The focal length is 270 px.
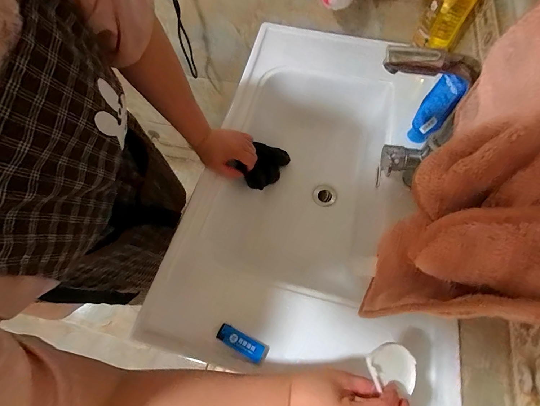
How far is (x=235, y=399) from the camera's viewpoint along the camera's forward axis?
293 millimetres

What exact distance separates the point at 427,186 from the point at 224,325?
337 mm

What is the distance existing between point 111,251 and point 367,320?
16.22 inches

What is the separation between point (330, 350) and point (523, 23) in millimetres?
427

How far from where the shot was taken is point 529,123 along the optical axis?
17.0 cm

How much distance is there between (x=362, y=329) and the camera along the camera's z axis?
409mm

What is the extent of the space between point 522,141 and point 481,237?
0.07 meters

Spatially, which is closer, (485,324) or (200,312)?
(485,324)

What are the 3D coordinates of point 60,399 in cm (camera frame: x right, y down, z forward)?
(-16.9, 15.8, 21.5)

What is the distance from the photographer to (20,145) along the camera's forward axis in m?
0.19

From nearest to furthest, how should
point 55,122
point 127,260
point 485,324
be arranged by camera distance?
point 55,122 < point 485,324 < point 127,260

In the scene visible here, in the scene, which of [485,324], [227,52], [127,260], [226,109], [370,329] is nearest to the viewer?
[485,324]

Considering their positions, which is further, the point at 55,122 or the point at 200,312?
the point at 200,312

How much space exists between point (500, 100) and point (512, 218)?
0.420 feet

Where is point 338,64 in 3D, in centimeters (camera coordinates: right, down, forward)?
(17.8, -36.0, 69.6)

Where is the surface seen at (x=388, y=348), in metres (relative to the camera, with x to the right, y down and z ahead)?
(0.135, 0.166, 0.306)

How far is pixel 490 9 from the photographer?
50.6 cm

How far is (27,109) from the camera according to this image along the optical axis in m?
0.19

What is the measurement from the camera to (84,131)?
0.783ft

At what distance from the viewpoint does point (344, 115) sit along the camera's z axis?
2.262ft

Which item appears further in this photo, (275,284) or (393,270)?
(275,284)

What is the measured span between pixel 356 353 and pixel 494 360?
6.43 inches

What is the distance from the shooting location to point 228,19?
76.3 cm
